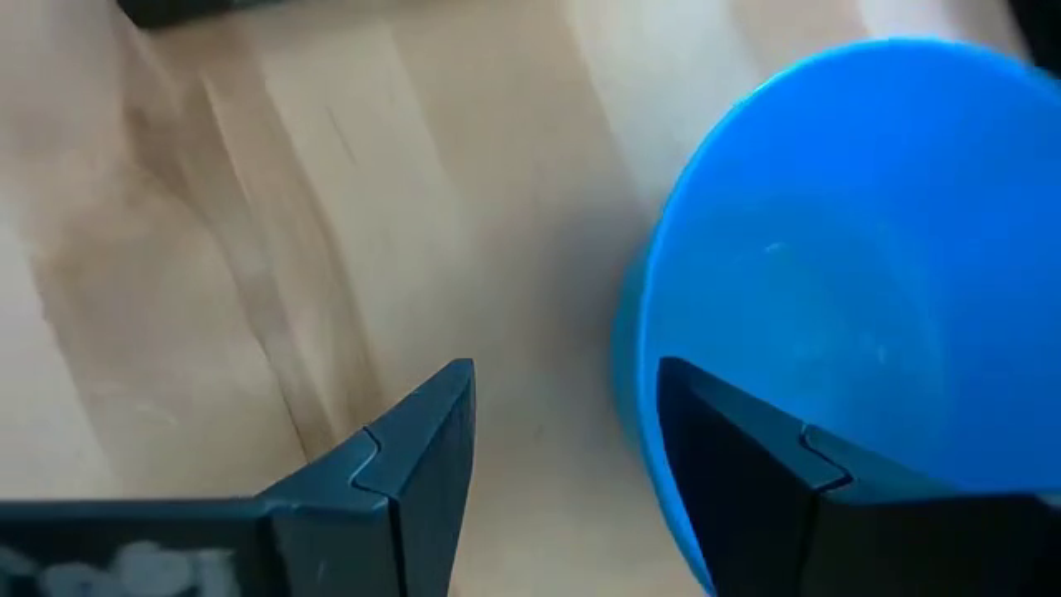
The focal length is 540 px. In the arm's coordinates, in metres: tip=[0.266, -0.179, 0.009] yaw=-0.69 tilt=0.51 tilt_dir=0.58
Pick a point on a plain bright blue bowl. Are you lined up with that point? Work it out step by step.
Plain bright blue bowl: at (846, 274)
Where the gripper would land: (558, 384)
Error right in the picture ≈ 0.078 m
Error up in the picture ≈ 0.028 m
Picture right, in the arm's axes = (cos(yaw), sin(yaw)) = (cos(-0.69), sin(-0.69)) = (0.771, -0.637)
Picture up, in the arm's axes = (-sin(yaw), cos(yaw)) = (0.637, 0.771)
Move = error right × picture right + error up × picture up = 0.078 × (0.771, -0.637) + 0.028 × (0.637, 0.771) = (0.078, -0.028) m
New position = tip + move = (0.266, -0.179) + (0.078, -0.028) = (0.344, -0.207) m
Length of the move = √(0.078² + (-0.028)²) = 0.083 m
Lined up (within 0.02 m)? 0.083 ≥ 0.02, so no
